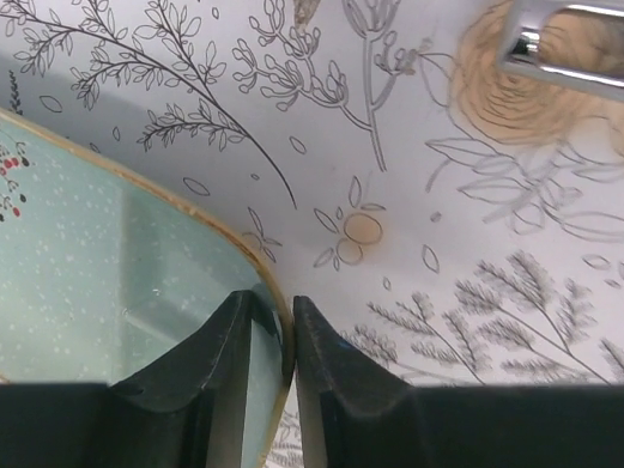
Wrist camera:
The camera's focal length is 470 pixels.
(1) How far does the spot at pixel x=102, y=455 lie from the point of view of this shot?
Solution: Roughly 3.0 cm.
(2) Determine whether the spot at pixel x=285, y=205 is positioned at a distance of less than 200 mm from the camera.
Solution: Yes.
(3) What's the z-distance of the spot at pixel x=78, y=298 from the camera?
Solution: Roughly 19.5 cm.
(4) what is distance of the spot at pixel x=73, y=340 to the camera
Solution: Roughly 20.6 cm.
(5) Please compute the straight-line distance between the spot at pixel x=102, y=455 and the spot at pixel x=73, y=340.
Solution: Roughly 20.2 cm.
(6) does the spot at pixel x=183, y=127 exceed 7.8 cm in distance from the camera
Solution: Yes.
